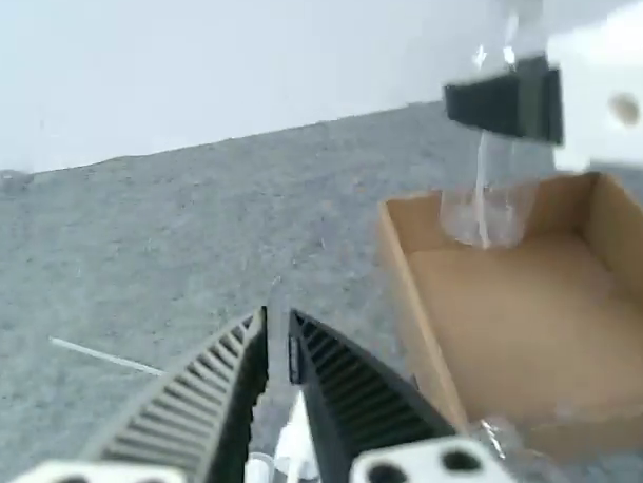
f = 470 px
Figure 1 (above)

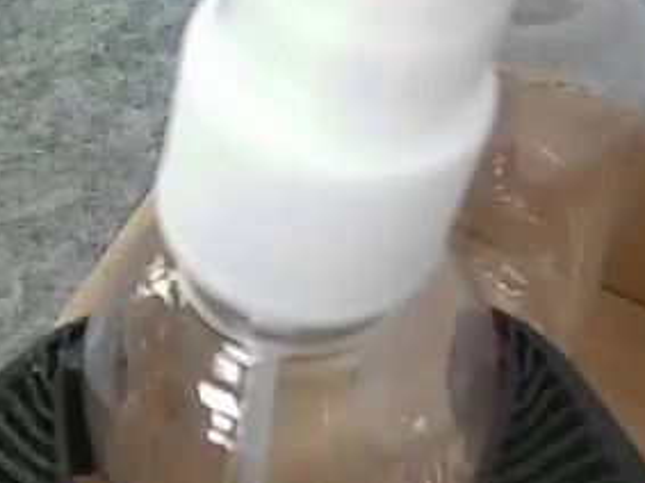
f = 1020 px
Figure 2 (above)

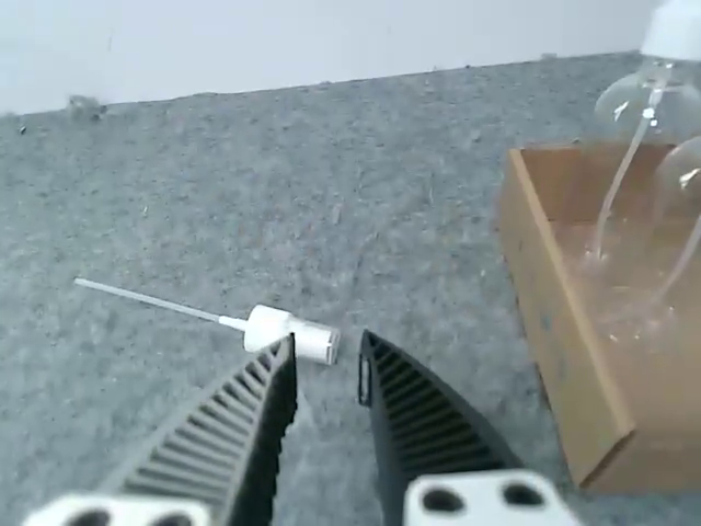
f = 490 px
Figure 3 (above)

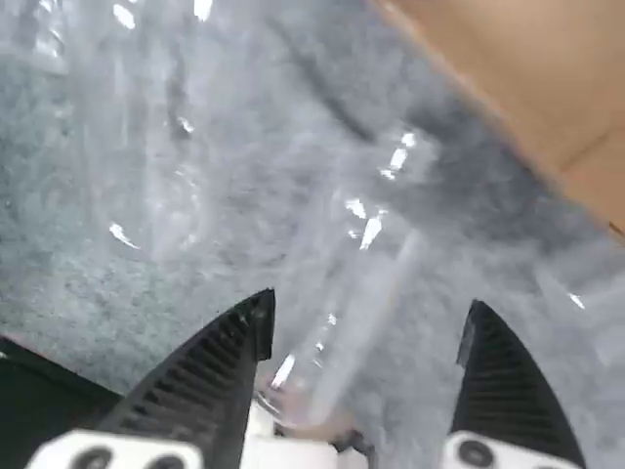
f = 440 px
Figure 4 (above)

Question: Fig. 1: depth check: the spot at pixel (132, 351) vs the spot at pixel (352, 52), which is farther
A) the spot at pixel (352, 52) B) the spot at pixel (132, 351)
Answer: A

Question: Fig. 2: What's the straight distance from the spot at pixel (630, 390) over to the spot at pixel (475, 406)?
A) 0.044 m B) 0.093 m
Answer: B

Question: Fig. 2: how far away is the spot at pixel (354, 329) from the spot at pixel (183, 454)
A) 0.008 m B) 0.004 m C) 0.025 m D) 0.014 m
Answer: C

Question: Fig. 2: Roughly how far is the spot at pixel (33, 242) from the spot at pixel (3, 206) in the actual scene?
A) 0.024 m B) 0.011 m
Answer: B

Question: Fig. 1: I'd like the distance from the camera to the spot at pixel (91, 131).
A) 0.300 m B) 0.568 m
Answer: B

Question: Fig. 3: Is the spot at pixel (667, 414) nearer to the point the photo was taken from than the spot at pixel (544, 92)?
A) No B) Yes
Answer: B

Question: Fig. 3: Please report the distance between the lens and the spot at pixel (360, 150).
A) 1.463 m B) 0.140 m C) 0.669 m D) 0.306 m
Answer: D

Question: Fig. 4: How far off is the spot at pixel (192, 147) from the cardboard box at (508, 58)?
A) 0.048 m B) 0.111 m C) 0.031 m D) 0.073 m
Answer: B

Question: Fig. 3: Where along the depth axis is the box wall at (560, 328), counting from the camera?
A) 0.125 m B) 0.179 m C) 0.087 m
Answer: B

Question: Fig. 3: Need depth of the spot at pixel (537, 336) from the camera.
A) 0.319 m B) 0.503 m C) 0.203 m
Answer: C

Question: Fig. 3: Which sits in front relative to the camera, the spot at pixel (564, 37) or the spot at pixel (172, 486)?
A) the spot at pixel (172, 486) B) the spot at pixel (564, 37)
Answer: A

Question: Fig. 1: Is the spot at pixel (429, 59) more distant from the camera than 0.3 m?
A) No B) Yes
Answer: B

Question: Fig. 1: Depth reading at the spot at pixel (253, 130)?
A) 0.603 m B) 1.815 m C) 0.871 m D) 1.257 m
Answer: A

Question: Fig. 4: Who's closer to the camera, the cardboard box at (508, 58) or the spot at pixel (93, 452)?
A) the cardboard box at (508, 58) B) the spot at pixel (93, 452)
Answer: B

